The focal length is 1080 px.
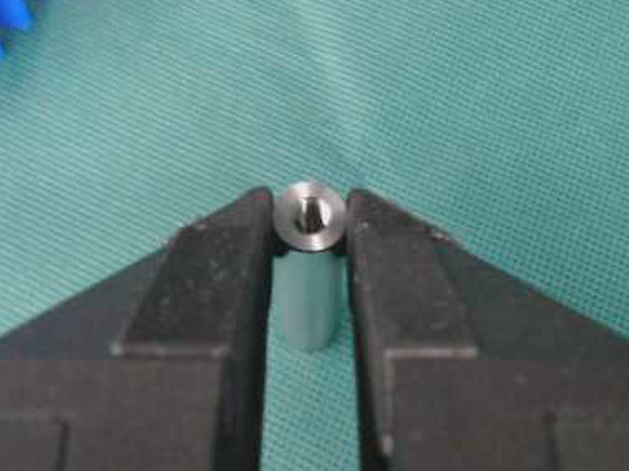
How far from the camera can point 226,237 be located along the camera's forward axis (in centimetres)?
12.7

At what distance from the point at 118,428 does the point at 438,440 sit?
0.082 feet

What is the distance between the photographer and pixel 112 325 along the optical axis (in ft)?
0.333

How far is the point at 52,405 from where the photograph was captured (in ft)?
0.282

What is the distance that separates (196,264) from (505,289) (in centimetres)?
3.3

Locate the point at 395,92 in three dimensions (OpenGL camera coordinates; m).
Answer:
(0.017, 0.030, -0.222)

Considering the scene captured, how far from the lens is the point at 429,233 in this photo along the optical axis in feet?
0.429

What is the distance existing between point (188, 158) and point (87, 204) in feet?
0.073

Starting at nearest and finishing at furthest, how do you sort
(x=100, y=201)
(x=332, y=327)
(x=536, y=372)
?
(x=536, y=372) < (x=332, y=327) < (x=100, y=201)

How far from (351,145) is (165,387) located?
0.436 ft

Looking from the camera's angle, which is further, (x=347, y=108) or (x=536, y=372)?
(x=347, y=108)

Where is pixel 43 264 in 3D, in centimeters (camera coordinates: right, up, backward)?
(-5.3, -0.6, -21.0)

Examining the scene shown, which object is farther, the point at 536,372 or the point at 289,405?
the point at 289,405

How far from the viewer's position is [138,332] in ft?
0.329

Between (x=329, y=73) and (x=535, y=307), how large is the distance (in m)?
0.126

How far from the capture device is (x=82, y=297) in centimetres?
10.8

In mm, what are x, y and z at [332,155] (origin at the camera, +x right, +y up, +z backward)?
(4, 16, -217)

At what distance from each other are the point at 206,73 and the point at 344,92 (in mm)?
29

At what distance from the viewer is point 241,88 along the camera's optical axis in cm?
22.4

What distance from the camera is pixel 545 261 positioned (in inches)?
8.13

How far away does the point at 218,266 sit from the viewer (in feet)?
0.389

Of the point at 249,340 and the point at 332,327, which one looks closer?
the point at 249,340

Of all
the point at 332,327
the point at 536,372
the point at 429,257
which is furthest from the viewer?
the point at 332,327
